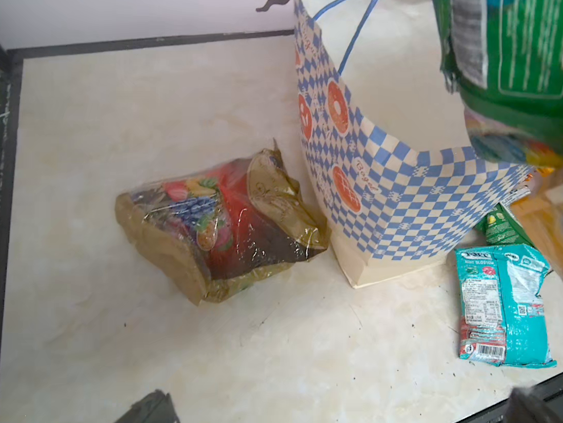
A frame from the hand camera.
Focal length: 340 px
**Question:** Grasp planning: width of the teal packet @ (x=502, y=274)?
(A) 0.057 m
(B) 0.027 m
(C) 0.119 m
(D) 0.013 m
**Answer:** C

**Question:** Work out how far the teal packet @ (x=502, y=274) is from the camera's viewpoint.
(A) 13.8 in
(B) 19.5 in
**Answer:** B

